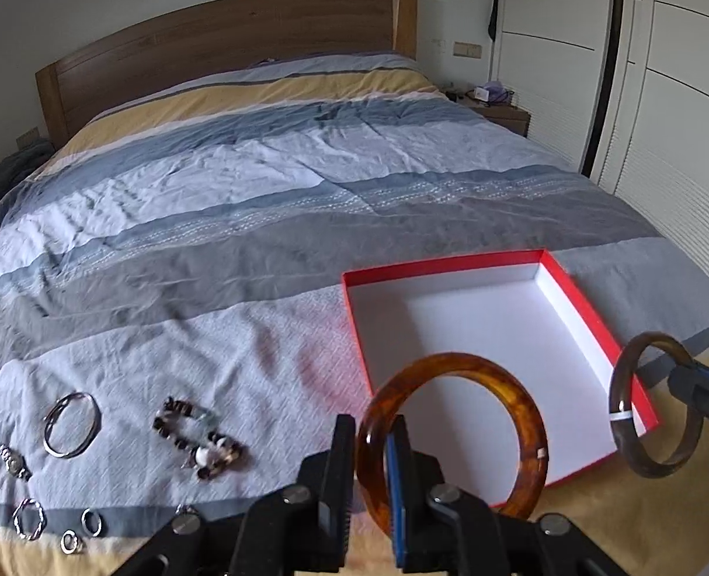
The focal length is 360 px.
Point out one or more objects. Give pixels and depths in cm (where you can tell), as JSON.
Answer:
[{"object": "glossy amber bangle", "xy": [527, 422]}, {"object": "bead bracelet", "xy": [198, 443]}, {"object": "shallow red box", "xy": [580, 300], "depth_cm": 27.7}, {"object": "bed", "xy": [259, 218], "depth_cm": 47.0}]

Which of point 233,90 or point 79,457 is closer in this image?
point 79,457

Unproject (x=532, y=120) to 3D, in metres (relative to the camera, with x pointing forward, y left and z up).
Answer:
(1.495, -0.866, 0.867)

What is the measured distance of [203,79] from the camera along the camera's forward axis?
1141 millimetres

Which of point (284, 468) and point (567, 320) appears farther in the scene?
point (567, 320)

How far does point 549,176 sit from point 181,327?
0.65 meters

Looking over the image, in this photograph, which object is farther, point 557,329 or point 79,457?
point 557,329

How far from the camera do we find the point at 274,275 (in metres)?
0.37

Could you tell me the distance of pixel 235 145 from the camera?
0.76 m

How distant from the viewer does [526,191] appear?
1.760 feet

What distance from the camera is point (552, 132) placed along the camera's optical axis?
1.39 metres

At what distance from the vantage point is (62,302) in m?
0.36

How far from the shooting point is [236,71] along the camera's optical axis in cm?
119.7

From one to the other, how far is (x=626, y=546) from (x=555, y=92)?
173.5 cm

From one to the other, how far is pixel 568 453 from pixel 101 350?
428mm

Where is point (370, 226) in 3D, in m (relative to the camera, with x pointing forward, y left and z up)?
(0.434, -0.019, 0.075)

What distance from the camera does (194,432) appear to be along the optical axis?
9.33 inches

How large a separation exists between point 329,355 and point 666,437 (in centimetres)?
30.7
